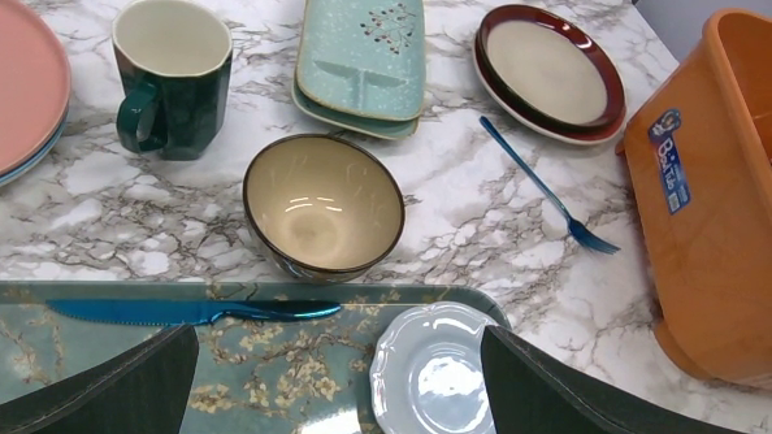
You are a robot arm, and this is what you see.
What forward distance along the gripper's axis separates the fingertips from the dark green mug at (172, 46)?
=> 28.4 centimetres
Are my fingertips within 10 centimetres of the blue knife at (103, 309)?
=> No
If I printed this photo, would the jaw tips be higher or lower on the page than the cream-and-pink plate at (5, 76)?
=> Lower
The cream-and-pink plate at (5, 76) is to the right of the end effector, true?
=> No
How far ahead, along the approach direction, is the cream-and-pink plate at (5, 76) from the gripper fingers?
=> 30.8 centimetres
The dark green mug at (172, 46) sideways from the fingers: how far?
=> Left 13.1 centimetres
